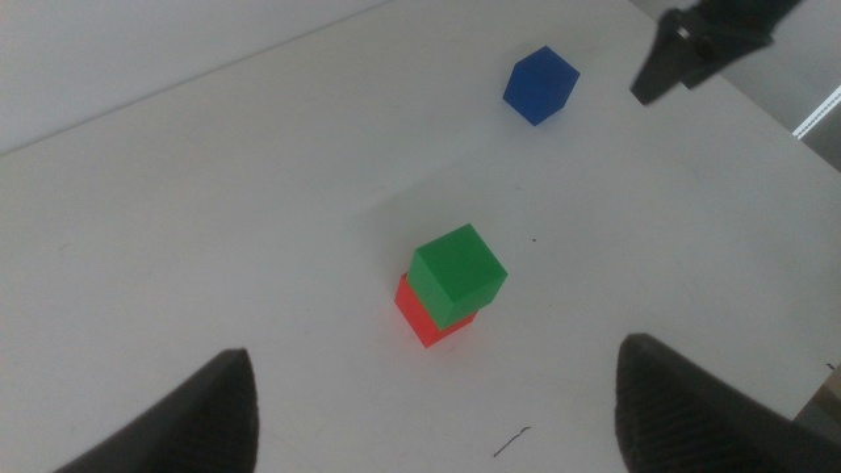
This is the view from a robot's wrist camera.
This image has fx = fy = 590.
With view-space z negative in front of the camera, would the green cube at (456, 271) or the blue cube at (544, 78) have a z of smaller magnitude? Answer the blue cube at (544, 78) or the green cube at (456, 271). the green cube
Suppose a lens blur is added that grows stronger with distance from the camera. Which of the blue cube at (544, 78) or the green cube at (456, 271) would be more blurred? the blue cube
